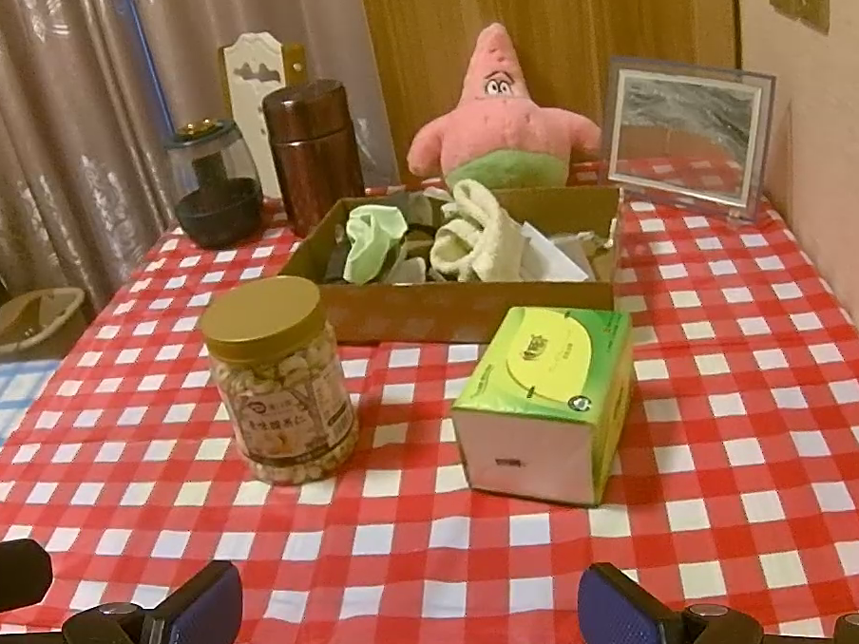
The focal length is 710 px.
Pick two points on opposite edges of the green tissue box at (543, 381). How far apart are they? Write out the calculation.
Real size ≈ 14.1 cm
Endpoints: (525, 498), (556, 308)
Size in the image = √((556 - 525)² + (498 - 308)²) = 193 px
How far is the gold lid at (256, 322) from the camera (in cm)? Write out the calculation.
Real size ≈ 8.8 cm
Endpoints: (204, 341), (319, 300)
Size in the image = √((319 - 204)² + (341 - 300)²) = 122 px
Distance from the camera = focal length × real size / size in the image = 710 × 8.8 / 122 = 51.2 cm
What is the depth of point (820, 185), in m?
0.622
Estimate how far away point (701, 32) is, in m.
0.799
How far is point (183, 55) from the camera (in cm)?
169.7
